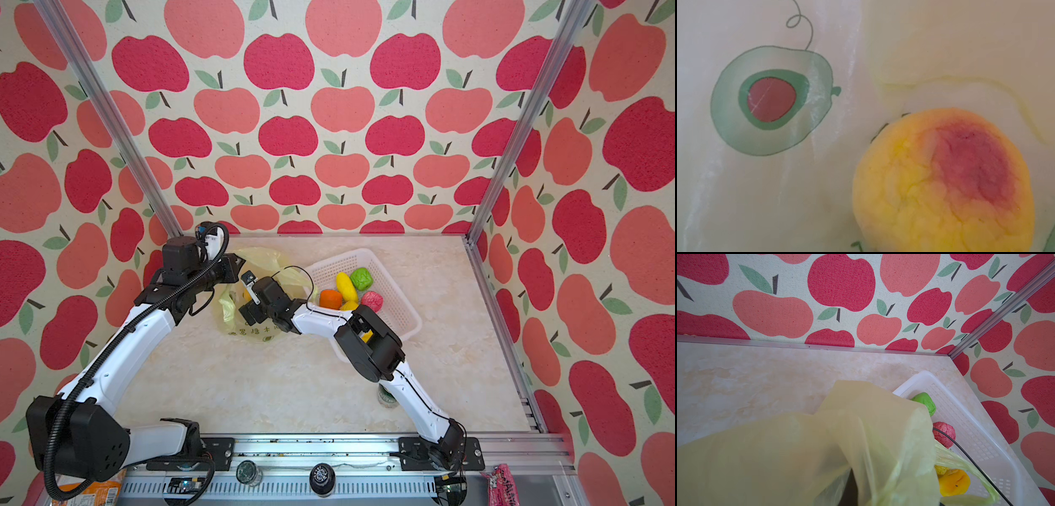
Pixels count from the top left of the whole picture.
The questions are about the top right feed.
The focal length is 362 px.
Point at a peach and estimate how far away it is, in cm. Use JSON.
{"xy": [941, 207], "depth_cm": 10.6}
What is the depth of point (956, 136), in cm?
11.8
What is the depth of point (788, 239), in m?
0.159
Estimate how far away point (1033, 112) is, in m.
0.192
